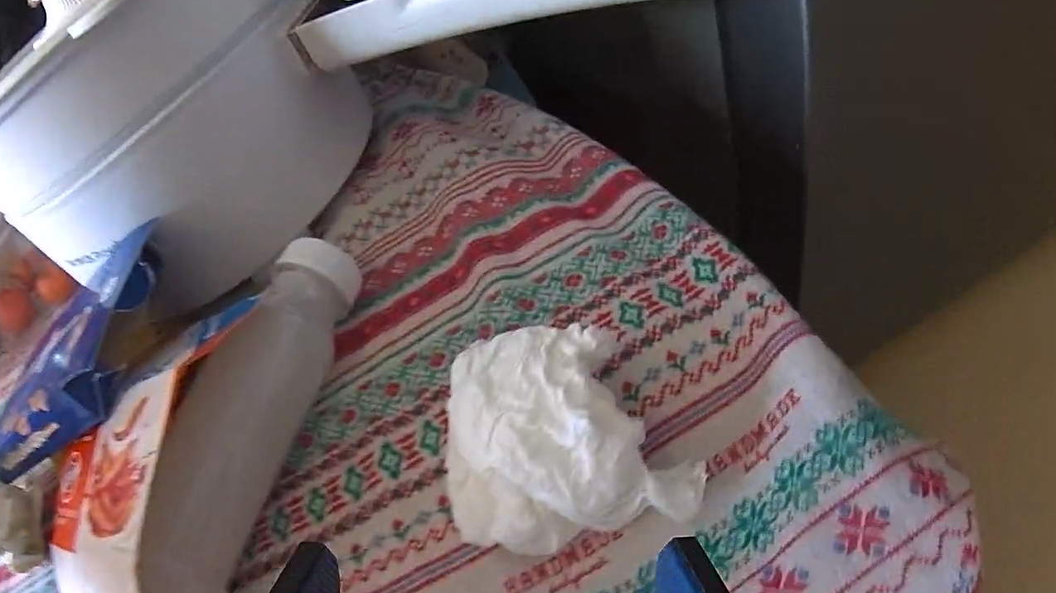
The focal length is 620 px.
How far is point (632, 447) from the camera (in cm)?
16.7
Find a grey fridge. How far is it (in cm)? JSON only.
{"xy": [955, 74], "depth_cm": 25.3}
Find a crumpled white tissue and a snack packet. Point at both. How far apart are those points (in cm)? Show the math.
Crumpled white tissue: pixel (554, 441), depth ≈ 16.8 cm
Snack packet: pixel (109, 487), depth ≈ 19.5 cm
Offset in the image plane ≈ 16.2 cm
Depth offset = 19.5 − 16.8 = 2.7 cm
Straight-line distance = √(offset in the image plane² + depth offset²) = √(16.2² + 2.7²) = 16.4 cm
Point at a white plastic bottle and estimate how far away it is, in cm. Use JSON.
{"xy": [249, 424], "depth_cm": 22.1}
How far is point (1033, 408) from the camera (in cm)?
41.3
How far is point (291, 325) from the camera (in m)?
0.24
